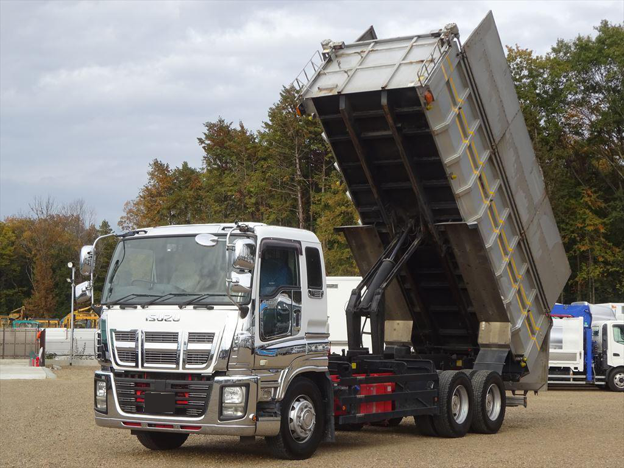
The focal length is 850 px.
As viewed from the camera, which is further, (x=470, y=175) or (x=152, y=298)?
(x=470, y=175)

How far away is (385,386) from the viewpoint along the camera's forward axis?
1142 cm

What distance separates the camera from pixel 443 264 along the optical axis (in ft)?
42.3

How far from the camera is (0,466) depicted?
962 cm

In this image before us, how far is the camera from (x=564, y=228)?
47.8 meters

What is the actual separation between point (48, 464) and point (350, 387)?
3.72 meters

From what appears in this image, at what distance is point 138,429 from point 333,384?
239 cm

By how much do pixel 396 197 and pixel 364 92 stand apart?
6.47 ft

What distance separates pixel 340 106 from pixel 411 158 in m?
1.27

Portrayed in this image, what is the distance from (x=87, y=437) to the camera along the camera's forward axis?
1238 cm

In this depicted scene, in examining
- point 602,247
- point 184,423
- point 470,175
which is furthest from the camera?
point 602,247

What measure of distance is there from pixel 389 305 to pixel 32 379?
16.9 metres

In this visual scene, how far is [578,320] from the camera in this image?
2472 centimetres

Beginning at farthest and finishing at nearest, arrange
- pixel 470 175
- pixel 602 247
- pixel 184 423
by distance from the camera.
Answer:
pixel 602 247 > pixel 470 175 > pixel 184 423

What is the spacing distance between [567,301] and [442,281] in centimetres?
3927

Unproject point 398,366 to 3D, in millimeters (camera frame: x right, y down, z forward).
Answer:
(1195, 1837, 11836)

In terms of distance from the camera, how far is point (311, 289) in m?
10.3

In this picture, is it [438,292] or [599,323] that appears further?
[599,323]

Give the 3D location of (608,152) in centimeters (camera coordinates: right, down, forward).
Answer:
(1649, -452, 4750)

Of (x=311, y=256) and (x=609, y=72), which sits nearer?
(x=311, y=256)

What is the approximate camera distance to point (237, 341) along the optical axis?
30.2ft

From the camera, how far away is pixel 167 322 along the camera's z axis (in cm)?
938

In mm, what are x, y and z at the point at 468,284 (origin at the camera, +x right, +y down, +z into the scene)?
(2345, 754, 12812)
